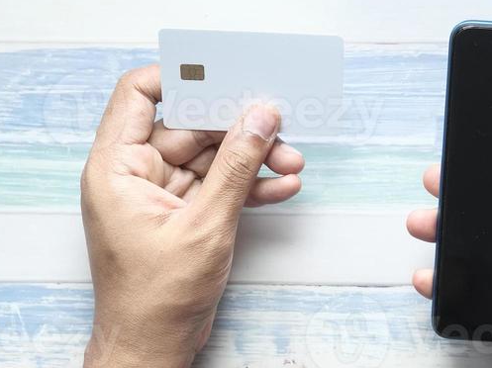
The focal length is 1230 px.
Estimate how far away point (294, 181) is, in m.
0.620
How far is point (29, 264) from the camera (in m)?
0.636
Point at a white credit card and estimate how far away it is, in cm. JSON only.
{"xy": [251, 78], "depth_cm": 60.1}
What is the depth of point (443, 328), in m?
0.618
